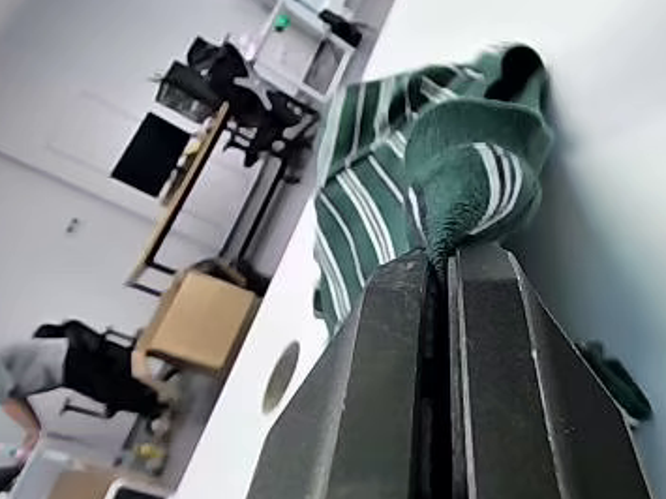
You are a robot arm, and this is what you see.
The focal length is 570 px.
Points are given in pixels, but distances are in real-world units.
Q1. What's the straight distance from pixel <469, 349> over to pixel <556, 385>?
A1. 1.0 centimeters

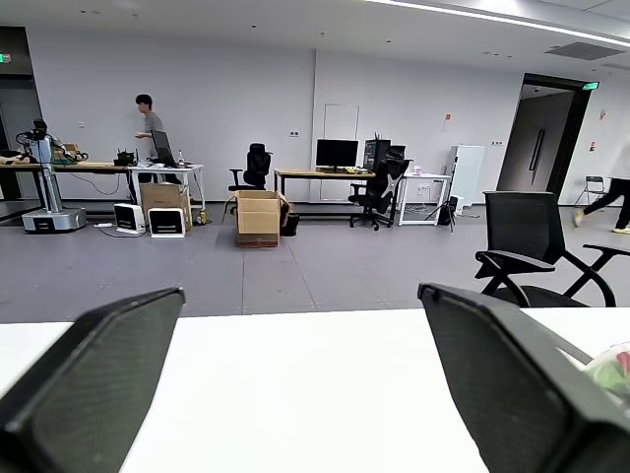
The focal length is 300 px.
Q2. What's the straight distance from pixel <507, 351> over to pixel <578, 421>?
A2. 1.8 centimeters

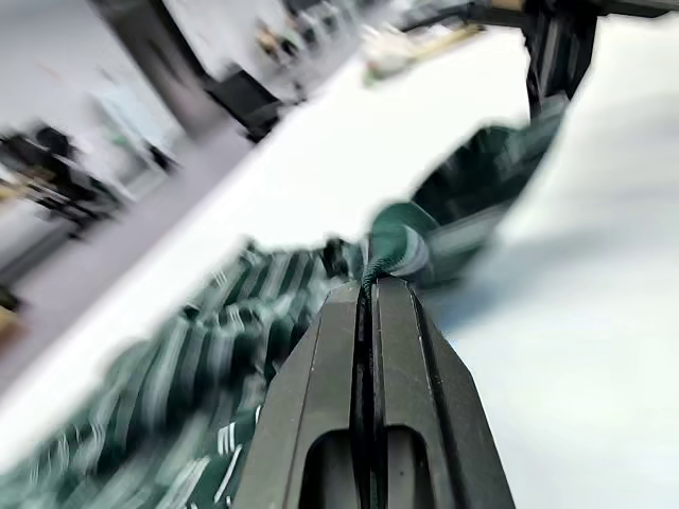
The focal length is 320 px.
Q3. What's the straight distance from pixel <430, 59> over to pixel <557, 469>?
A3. 78.9 centimeters

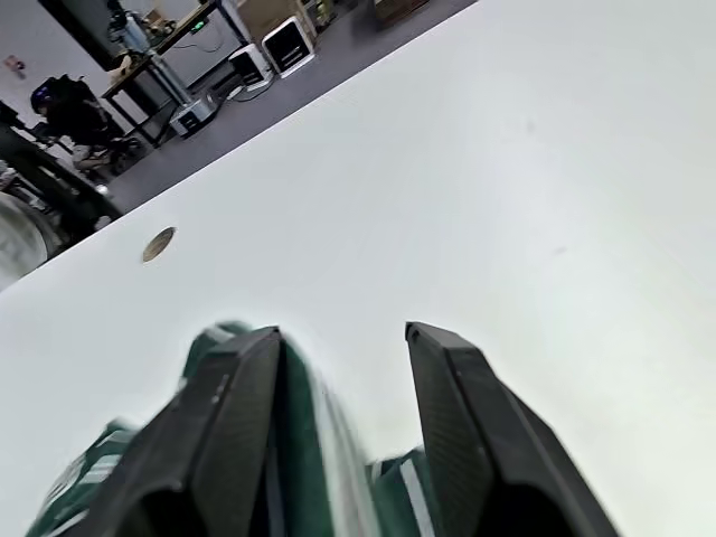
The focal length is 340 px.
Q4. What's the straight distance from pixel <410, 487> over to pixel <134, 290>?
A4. 32.2 centimeters

